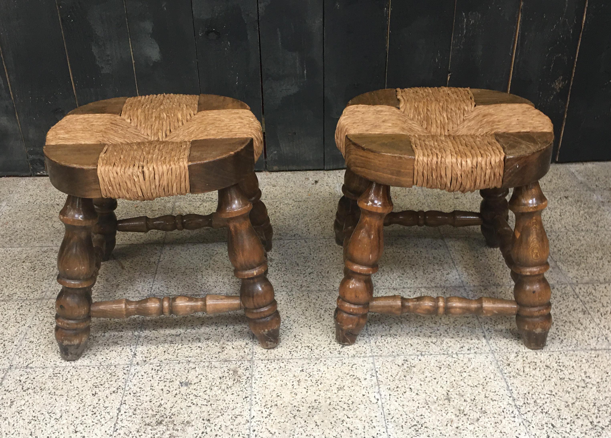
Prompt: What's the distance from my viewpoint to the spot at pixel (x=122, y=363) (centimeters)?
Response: approx. 156.2 centimeters

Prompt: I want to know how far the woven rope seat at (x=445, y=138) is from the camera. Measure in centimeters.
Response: approx. 146.8 centimeters

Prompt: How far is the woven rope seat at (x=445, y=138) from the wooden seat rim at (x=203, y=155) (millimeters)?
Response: approx. 379 millimeters

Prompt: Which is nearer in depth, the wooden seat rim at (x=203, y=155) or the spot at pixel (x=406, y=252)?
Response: the wooden seat rim at (x=203, y=155)

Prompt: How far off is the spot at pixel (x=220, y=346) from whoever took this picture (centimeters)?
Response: approx. 159.6 centimeters

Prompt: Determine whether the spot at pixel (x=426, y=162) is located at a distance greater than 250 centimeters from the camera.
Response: no

